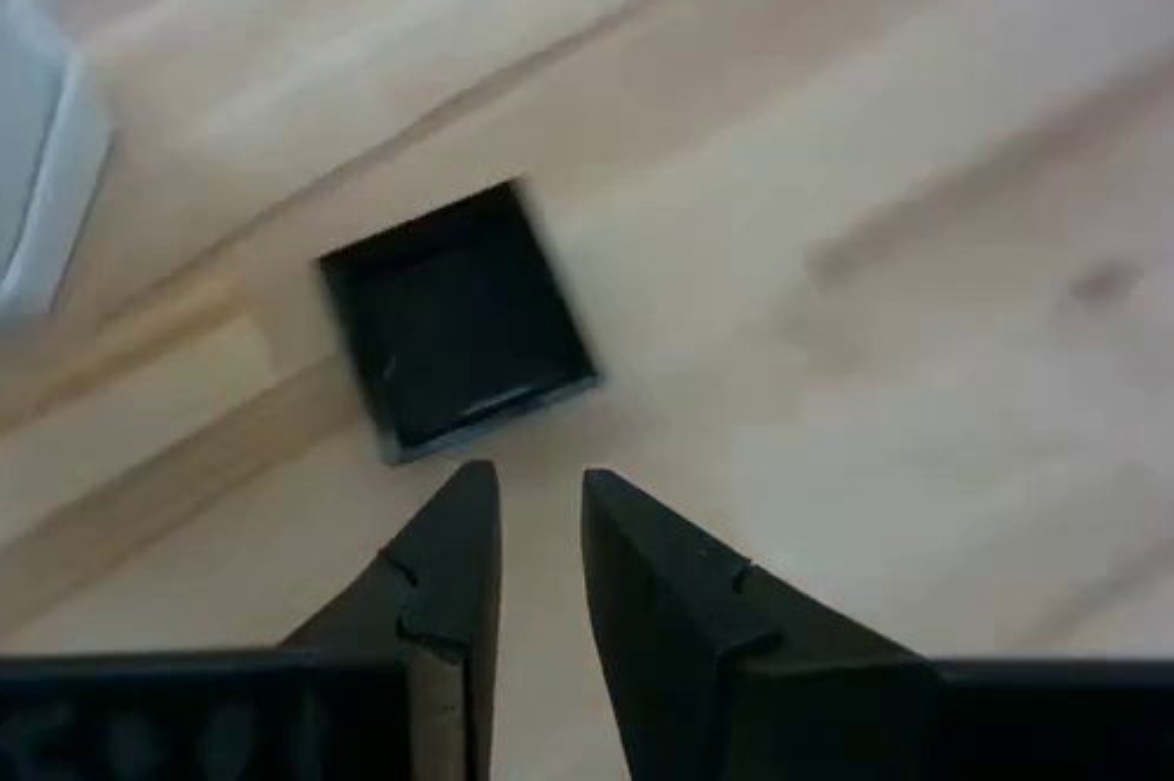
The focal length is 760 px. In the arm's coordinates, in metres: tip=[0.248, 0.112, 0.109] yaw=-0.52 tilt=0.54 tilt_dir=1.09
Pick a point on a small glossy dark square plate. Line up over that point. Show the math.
Small glossy dark square plate: pixel (459, 321)
Spot straight below the gripper: (523, 506)
Offset right in the picture: about -0.017 m
Offset up in the picture: about 0.050 m
Picture right, in the arm's axes = (cos(yaw), sin(yaw)) = (cos(-0.52), sin(-0.52)) = (0.868, -0.497)
Picture up, in the arm's axes = (-sin(yaw), cos(yaw)) = (0.497, 0.868)
Move = offset right * picture right + offset up * picture up = -0.017 * (0.868, -0.497) + 0.050 * (0.497, 0.868) = (0.010, 0.052) m
Goal = tip + move = (0.248, 0.112) + (0.010, 0.052) = (0.258, 0.164) m
Distance to move = sqrt(0.010^2 + 0.052^2) = 0.053 m
Lined up before moving (within 0.02 m)? 0.053 >= 0.02, so no
